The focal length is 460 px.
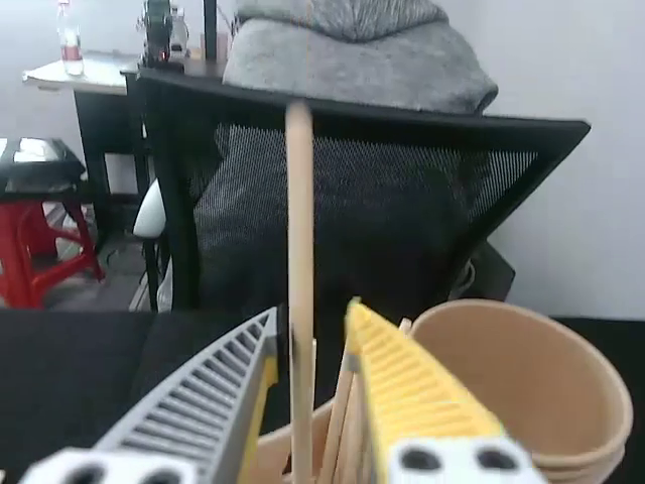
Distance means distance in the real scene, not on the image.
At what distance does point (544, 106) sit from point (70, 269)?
147.5cm

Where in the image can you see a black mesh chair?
(403, 202)

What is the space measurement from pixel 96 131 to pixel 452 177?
1.535 m

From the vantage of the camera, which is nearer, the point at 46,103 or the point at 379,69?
the point at 379,69

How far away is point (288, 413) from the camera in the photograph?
0.383 m

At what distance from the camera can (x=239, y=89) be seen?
413 millimetres

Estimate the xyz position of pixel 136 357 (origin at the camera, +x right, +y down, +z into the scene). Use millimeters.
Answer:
(-159, 110, 419)

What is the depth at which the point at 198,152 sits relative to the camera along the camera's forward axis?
475 millimetres

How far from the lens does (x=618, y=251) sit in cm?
95.3

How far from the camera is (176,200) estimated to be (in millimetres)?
527

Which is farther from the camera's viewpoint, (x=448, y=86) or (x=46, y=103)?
(x=46, y=103)

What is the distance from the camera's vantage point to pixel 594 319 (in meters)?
0.528

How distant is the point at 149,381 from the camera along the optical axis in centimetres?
39.5

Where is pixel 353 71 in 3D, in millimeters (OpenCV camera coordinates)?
(60, -241, 667)

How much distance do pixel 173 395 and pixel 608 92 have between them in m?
1.154

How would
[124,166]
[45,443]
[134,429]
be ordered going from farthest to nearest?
[124,166], [45,443], [134,429]

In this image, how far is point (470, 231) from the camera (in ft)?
2.102

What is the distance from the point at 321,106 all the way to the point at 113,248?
1.594 m
